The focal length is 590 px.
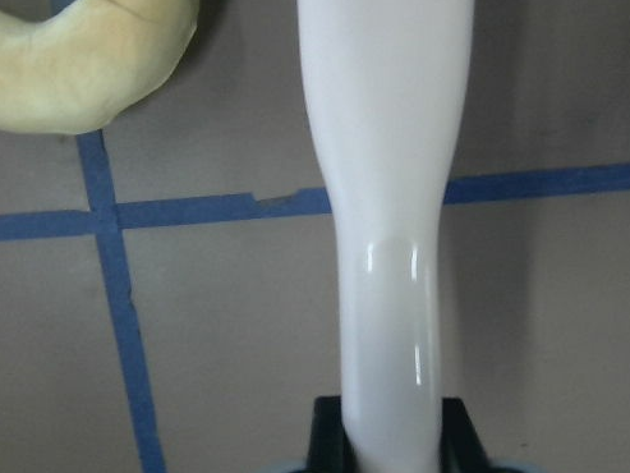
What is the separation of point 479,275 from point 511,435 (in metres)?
0.072

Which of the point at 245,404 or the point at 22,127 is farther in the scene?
the point at 245,404

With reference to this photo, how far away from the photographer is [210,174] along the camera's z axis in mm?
214

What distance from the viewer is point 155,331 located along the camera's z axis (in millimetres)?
234

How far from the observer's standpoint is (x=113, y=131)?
0.212 meters

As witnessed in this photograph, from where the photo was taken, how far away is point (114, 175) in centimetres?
21.6

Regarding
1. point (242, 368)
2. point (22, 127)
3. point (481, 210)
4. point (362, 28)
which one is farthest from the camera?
point (242, 368)

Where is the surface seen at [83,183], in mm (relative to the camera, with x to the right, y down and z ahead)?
(-83, -19, 218)

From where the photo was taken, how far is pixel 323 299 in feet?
0.743

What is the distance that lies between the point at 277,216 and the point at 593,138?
4.57 inches

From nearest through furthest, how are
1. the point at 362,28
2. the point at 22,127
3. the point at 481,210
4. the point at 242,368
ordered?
the point at 362,28, the point at 22,127, the point at 481,210, the point at 242,368

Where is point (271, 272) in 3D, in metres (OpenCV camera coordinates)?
(-0.016, 0.014, 0.224)

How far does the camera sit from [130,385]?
242 millimetres

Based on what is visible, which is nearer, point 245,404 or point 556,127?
point 556,127

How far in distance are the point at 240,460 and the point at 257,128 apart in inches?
5.41

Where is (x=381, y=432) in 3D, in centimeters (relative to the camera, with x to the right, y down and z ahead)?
(1.5, 4.5, 13.5)

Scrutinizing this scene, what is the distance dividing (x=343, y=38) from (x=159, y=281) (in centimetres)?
13.4

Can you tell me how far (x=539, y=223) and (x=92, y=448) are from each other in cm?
20.0

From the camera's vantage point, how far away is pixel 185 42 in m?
0.187

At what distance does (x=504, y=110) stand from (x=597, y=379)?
0.114m

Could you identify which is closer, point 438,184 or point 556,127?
point 438,184

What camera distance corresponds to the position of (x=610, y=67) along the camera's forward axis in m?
0.195

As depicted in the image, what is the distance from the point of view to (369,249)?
0.133m
